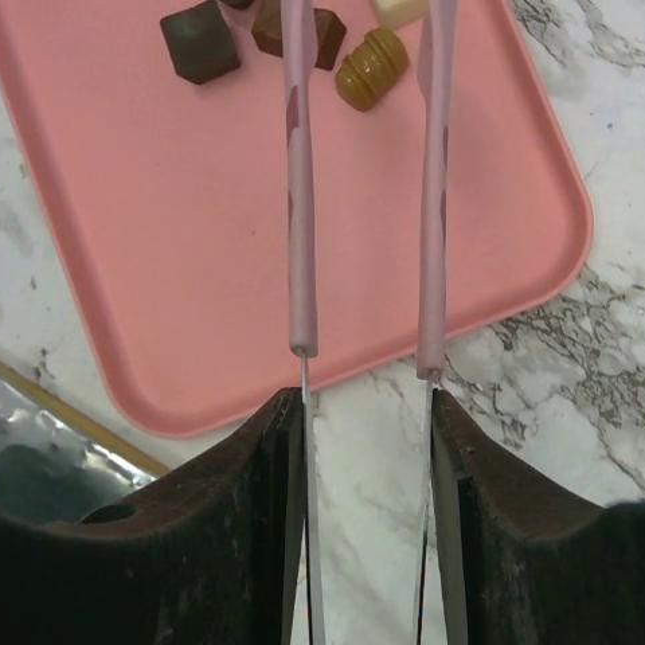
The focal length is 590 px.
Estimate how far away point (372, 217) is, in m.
0.253
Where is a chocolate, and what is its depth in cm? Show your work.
Pixel: (198, 34)
Opposite edges: (170, 55), (230, 32)
Size in the image = √((230 − 170)² + (55 − 32)²) = 64 px
Actual size ≈ 2.8 cm
Depth = focal length × actual size / size in the image = 590 × 2.8 / 64 = 25.8 cm
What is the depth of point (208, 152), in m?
0.262
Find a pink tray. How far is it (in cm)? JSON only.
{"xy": [153, 151], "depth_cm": 26.5}
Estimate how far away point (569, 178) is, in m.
0.234
